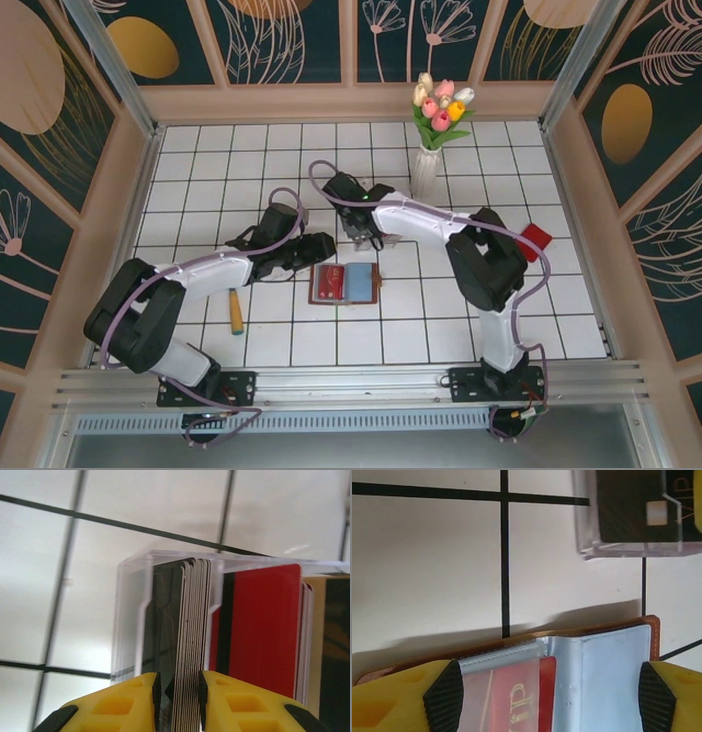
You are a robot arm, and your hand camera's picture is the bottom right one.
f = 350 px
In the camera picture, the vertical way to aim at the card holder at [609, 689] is down.
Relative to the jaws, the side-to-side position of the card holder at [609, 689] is 3 cm to the right.
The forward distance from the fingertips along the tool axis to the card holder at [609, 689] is 6 cm.
